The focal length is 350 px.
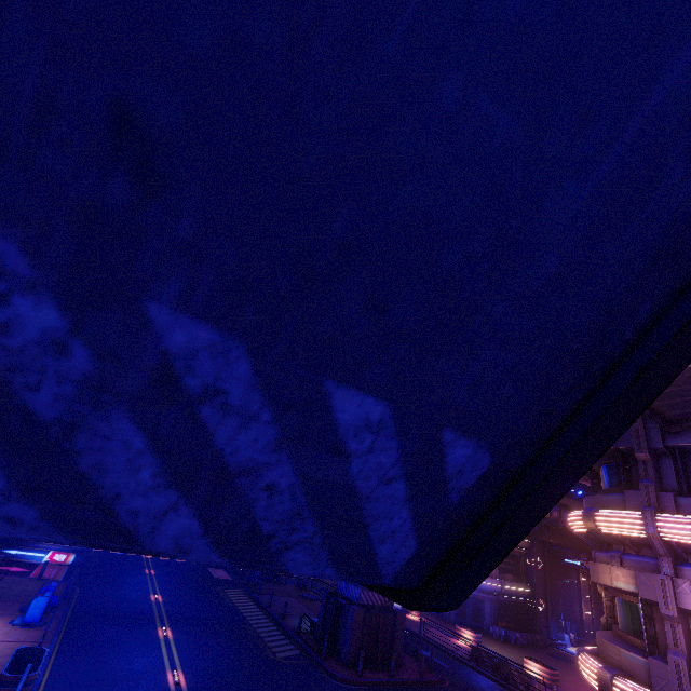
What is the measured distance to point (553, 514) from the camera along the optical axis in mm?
31141

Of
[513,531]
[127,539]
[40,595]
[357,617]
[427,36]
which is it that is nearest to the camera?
[427,36]

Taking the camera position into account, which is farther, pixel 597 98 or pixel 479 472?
pixel 479 472

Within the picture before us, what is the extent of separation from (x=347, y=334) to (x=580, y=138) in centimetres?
66

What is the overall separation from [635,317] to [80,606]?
1151 inches

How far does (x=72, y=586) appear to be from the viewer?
2214 cm

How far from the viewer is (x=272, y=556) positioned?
109 cm

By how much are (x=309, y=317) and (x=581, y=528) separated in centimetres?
1723

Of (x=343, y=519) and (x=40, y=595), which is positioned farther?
(x=40, y=595)

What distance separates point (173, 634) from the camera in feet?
62.5

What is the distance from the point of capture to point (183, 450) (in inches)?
33.5

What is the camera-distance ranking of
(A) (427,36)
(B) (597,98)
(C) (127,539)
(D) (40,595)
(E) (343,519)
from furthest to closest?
(D) (40,595)
(E) (343,519)
(C) (127,539)
(B) (597,98)
(A) (427,36)

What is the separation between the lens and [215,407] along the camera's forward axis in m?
0.82

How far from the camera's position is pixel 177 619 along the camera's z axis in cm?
2123

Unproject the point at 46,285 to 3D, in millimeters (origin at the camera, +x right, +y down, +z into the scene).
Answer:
(-548, -110, 635)

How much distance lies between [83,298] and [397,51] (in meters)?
0.73

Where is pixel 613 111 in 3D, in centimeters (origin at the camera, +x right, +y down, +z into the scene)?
(57, -50, 74)

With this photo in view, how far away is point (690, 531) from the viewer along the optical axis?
10.1m

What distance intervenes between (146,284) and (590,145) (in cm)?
98

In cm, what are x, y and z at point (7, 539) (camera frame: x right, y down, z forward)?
(-2833, 1622, 2892)

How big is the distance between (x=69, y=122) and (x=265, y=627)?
2990 cm

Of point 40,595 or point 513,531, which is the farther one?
point 40,595

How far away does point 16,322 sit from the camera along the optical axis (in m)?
0.65
